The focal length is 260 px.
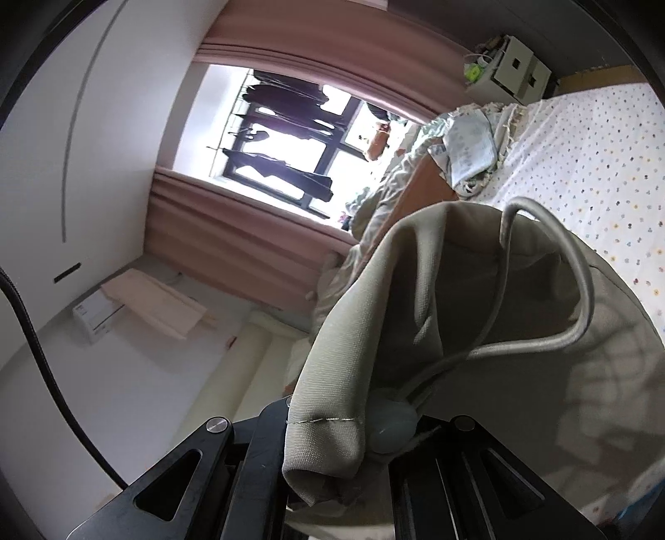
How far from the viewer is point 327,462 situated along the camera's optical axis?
0.054m

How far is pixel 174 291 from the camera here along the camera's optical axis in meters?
1.768

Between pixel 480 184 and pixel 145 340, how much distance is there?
6.835ft

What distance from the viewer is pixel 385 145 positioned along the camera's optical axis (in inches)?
77.06

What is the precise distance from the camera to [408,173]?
902mm

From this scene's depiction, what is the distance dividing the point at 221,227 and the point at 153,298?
0.775m

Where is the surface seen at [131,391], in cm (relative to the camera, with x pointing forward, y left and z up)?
(112.5, 129.2, -66.3)

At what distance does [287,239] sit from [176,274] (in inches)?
46.75

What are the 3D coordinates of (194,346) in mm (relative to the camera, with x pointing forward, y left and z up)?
(1643, 1047, -441)

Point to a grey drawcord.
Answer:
(582, 290)

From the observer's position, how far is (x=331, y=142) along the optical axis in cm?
229.4

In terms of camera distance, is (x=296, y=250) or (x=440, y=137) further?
(x=296, y=250)

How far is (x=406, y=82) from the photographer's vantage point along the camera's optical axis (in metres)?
1.153

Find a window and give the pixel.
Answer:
[291, 145]

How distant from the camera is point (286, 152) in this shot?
2.204m

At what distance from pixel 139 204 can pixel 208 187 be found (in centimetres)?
69.1

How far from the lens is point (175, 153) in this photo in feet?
5.264

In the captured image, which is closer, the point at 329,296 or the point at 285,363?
the point at 329,296

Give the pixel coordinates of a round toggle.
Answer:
(390,428)
